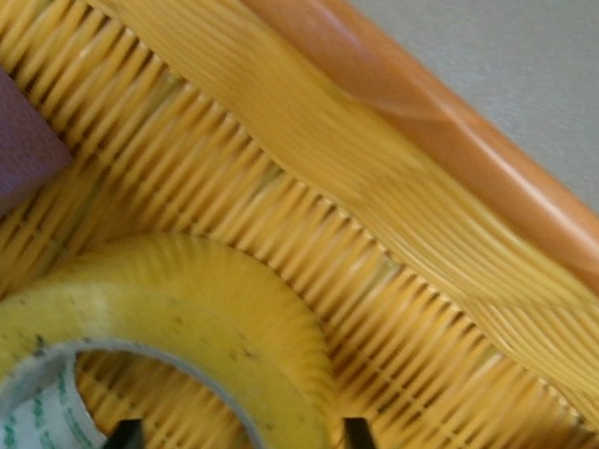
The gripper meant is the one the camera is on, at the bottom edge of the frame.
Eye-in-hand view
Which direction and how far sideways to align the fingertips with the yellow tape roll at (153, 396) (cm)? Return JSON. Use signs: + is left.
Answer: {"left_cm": 3.4}
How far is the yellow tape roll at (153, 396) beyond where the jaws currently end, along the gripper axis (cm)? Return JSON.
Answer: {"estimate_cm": 2.5}
